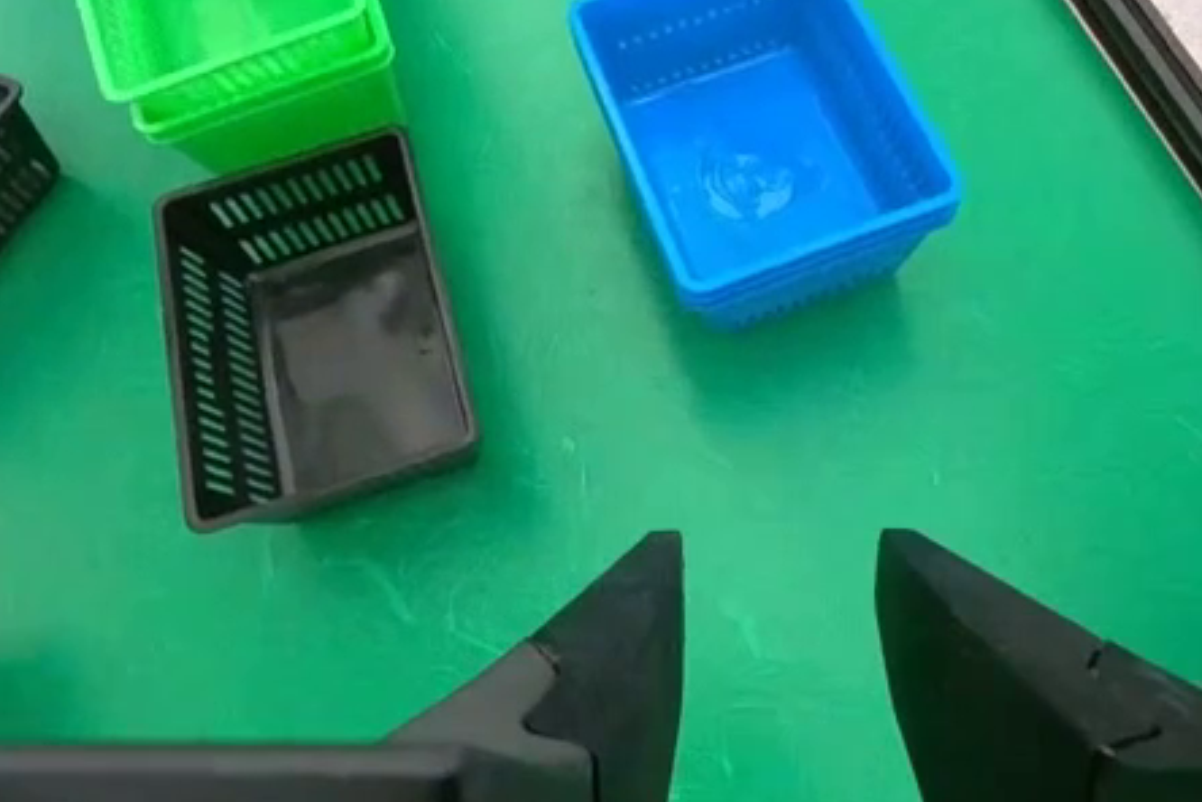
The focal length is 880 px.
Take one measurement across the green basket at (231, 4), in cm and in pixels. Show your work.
True span ≈ 12.2 cm
Edge pixels: (85, 20), (372, 20)
Span in pixels = 372 - 85 = 287 px
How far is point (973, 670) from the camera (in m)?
0.078
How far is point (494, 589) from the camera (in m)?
0.354
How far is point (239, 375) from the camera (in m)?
0.375
